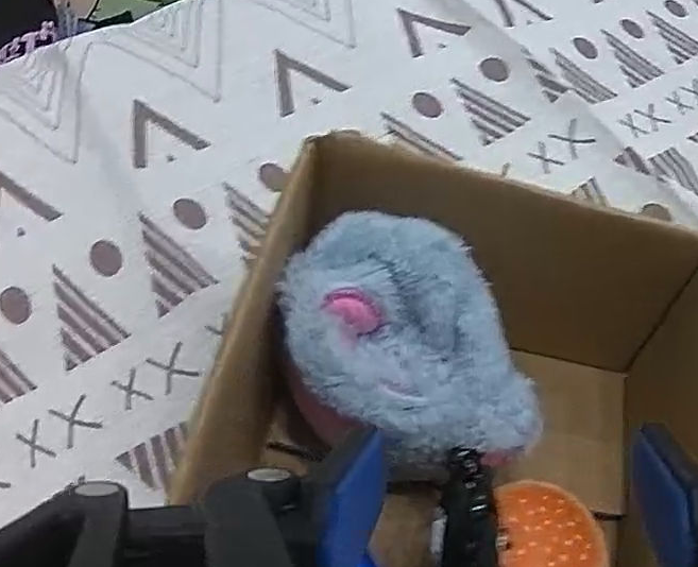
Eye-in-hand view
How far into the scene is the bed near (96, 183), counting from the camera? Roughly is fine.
approx. 14 in
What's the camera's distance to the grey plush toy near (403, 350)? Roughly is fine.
approx. 10 in
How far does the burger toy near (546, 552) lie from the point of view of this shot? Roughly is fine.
approx. 10 in
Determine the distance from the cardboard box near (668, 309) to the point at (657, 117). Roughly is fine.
approx. 7 in
